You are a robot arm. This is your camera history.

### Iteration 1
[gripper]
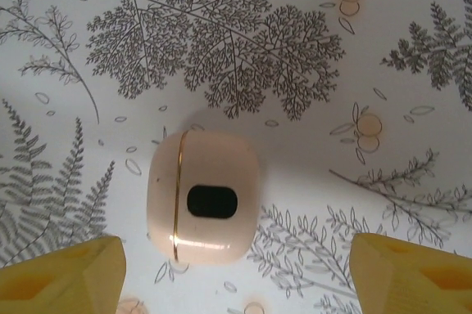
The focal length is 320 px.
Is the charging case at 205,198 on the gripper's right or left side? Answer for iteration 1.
left

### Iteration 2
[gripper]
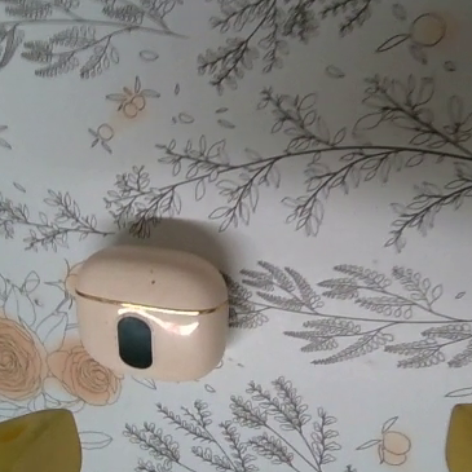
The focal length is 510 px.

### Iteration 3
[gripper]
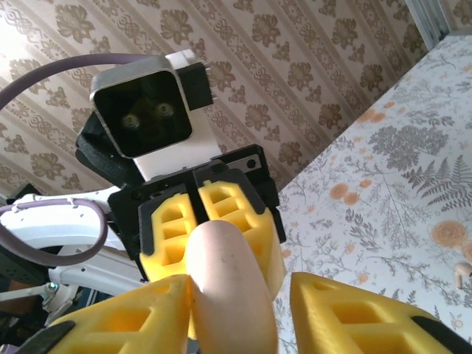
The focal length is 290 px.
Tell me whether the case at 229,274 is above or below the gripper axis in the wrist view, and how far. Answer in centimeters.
up: 1.3
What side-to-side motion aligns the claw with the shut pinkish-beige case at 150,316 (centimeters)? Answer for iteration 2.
left: 3.5
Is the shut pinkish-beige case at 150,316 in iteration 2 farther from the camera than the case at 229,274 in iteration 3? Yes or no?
Yes
